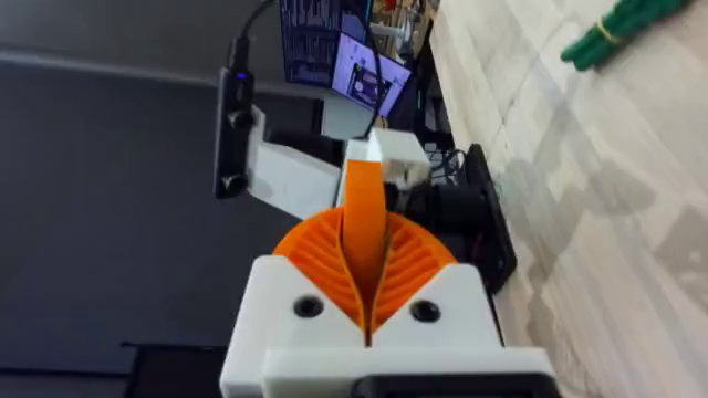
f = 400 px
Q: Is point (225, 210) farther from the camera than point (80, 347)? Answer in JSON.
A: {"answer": true}
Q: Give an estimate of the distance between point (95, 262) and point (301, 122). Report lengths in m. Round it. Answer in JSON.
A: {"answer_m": 1.6}
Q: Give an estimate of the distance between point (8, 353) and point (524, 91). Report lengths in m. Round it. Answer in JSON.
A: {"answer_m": 2.6}
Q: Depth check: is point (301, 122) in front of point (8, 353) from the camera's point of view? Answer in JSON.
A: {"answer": false}
